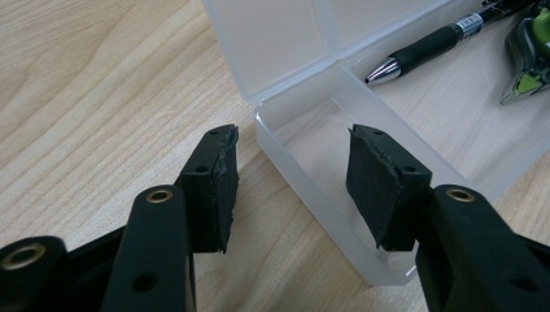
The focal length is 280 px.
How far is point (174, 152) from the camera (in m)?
0.112
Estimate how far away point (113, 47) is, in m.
0.136
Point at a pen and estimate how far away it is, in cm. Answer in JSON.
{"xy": [441, 40], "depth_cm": 13.3}
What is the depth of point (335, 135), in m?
0.118
